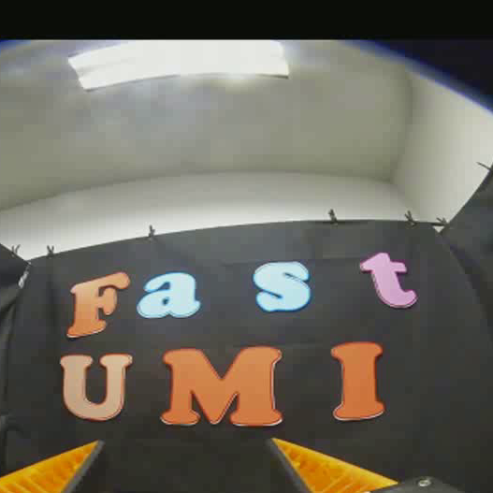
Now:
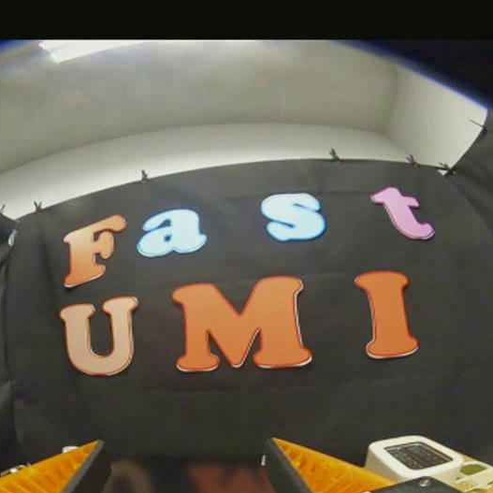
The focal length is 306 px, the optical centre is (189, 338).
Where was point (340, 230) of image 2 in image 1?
[325, 300]
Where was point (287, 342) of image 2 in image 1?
[261, 405]
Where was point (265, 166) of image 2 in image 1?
[264, 228]
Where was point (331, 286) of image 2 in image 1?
[308, 356]
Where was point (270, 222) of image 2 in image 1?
[260, 292]
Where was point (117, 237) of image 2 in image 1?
[120, 294]
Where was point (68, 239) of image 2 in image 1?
[75, 290]
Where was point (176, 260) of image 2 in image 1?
[171, 324]
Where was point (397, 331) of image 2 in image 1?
[365, 397]
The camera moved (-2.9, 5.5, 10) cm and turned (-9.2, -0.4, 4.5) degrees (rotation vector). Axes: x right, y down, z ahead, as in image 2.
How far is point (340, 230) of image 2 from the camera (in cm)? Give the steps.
In image 1: (325, 300)
Lens distortion: too large to triangulate
Depth ~ 78.6 cm
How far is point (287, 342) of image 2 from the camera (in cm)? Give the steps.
In image 1: (261, 405)
Lens distortion: too large to triangulate
Depth ~ 79.7 cm
